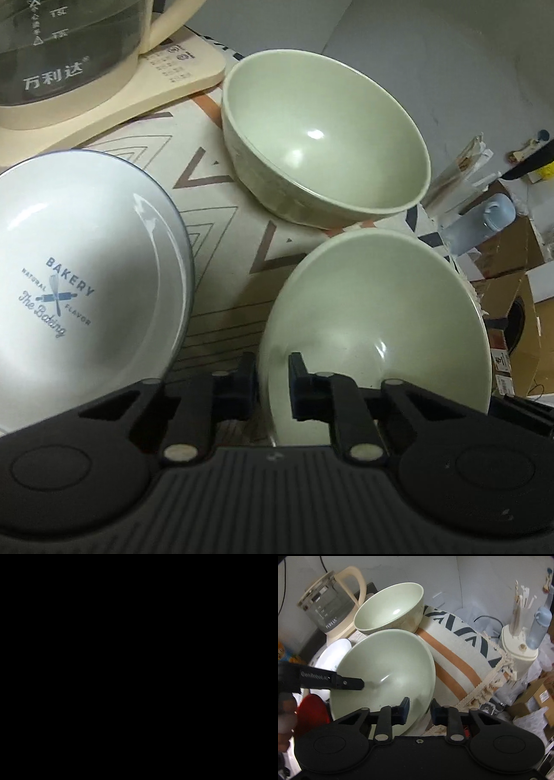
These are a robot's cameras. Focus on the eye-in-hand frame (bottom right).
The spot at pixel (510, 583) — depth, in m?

About 0.430 meters.

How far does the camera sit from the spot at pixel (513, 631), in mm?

About 438 millimeters.

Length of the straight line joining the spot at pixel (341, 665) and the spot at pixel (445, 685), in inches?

About 6.4 inches.

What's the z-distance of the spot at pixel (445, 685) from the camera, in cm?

About 18.9 centimeters.

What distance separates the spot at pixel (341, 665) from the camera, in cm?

About 16.9 centimeters.

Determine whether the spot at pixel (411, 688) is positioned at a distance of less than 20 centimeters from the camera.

Yes.

